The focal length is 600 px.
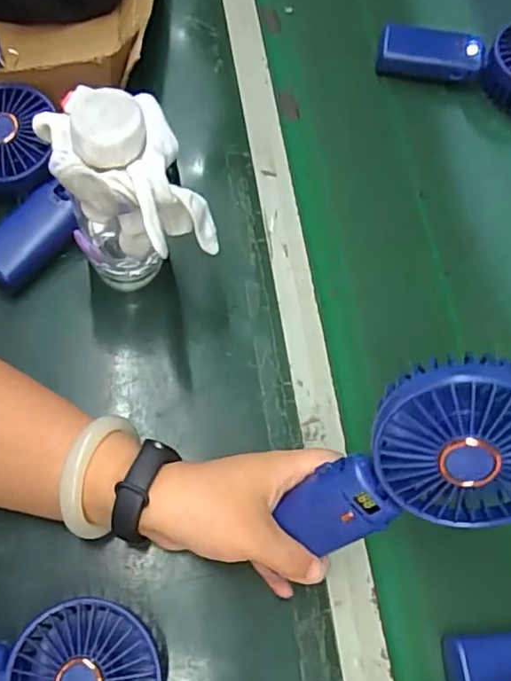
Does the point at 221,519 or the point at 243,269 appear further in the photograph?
the point at 243,269

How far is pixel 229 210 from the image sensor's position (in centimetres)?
49.4

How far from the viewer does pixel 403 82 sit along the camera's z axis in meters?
0.592

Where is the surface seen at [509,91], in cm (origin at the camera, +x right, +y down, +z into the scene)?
(22.1, -21.9, 56.8)

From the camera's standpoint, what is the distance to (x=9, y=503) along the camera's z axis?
0.353 meters

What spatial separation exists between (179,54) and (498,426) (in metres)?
0.443

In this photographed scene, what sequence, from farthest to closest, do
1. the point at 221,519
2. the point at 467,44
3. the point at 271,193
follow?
the point at 467,44 > the point at 271,193 > the point at 221,519

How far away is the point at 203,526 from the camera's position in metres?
0.325

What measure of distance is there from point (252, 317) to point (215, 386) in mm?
62

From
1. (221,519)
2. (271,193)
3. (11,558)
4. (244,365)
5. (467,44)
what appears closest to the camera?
(221,519)

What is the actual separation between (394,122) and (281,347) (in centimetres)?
26.5

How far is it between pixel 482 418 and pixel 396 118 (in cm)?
37.8

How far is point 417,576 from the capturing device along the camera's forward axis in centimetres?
41.8

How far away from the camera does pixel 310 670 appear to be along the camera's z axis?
1.216 ft

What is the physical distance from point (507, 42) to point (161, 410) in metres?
0.455

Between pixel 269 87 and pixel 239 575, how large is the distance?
0.416 metres

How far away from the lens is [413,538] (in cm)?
42.5

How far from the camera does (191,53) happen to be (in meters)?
0.558

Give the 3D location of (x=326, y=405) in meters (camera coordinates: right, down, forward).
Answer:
(0.051, 0.049, 0.450)

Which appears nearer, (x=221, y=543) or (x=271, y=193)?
(x=221, y=543)

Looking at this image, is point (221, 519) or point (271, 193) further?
point (271, 193)

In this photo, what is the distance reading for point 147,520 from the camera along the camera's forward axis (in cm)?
33.2

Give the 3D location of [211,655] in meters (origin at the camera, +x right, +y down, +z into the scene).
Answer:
(-0.029, 0.201, 0.372)
